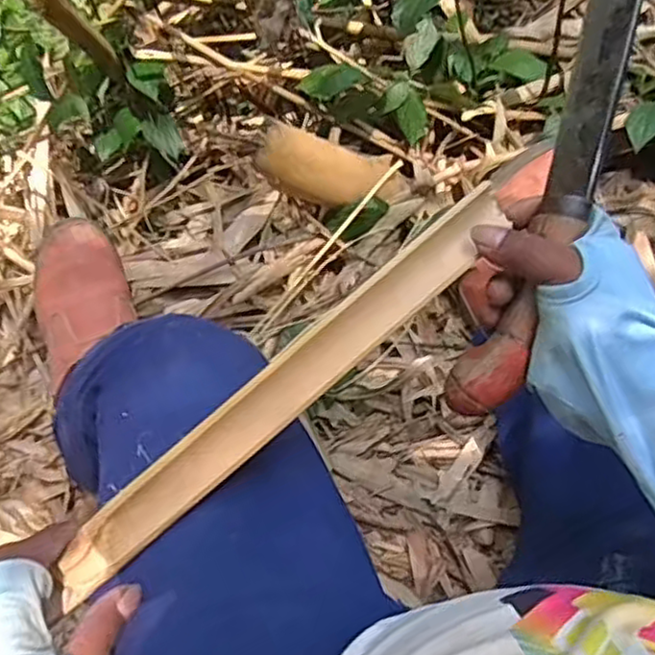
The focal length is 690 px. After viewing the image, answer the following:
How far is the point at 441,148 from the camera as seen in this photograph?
1028 millimetres

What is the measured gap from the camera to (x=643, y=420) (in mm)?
355

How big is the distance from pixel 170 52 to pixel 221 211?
22.9cm

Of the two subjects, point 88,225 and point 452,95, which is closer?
point 88,225

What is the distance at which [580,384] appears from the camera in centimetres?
37.0

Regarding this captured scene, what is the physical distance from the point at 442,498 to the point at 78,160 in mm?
770

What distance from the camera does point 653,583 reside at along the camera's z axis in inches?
18.96

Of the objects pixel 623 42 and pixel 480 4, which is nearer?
pixel 623 42

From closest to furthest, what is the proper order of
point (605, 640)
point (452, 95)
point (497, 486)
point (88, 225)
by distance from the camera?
point (605, 640) < point (497, 486) < point (88, 225) < point (452, 95)

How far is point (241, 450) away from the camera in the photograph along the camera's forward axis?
0.405m

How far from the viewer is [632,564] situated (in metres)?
0.494

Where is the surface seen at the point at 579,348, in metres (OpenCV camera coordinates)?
(0.131, 0.011, 0.356)

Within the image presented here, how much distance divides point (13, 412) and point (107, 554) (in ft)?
1.954

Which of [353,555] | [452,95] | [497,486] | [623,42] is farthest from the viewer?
[452,95]

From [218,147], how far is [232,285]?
0.944ft

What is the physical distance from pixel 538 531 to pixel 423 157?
23.93 inches

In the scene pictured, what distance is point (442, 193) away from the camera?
101.0 centimetres

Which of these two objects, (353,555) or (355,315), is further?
(353,555)

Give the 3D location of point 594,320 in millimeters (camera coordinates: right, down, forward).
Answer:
(136, -4, 351)

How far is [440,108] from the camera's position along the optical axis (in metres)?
0.985

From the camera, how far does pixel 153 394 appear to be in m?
0.438

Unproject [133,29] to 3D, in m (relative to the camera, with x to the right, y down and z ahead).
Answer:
(-0.265, -0.407, 0.937)

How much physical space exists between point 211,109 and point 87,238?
370 mm
